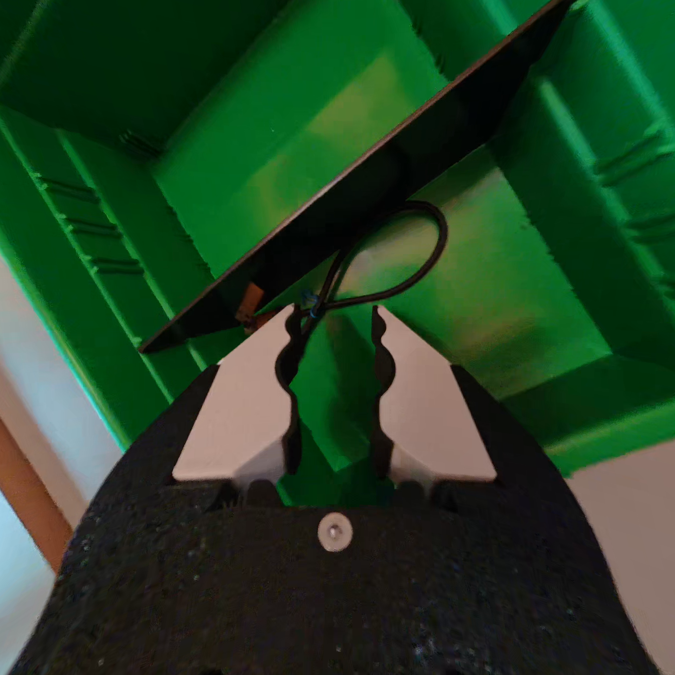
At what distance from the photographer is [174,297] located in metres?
0.17

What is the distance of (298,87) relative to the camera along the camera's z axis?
0.17m

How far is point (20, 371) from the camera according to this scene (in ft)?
0.94

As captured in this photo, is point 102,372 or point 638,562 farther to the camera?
point 638,562

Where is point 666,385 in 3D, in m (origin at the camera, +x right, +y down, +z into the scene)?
(0.134, 0.020, 0.115)

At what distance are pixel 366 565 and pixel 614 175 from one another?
137 mm

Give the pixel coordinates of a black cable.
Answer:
[420,263]

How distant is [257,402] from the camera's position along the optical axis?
0.08 meters

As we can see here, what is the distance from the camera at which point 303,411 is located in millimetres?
208

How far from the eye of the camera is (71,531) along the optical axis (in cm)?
31.5

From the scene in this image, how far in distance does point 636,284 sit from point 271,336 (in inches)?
5.67

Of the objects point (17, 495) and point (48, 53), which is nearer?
point (48, 53)

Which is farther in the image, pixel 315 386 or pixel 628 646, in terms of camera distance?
pixel 315 386

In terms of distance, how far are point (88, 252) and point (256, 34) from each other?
0.16 metres

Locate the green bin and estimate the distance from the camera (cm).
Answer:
(255, 153), 18.4 cm

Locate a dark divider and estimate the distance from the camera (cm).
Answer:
(365,182), 11.3 cm

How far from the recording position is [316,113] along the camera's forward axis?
6.72 inches

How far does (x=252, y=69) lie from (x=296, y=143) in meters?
0.05

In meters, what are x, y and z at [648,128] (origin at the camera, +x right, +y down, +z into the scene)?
(0.088, -0.059, 0.080)

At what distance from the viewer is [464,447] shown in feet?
0.23
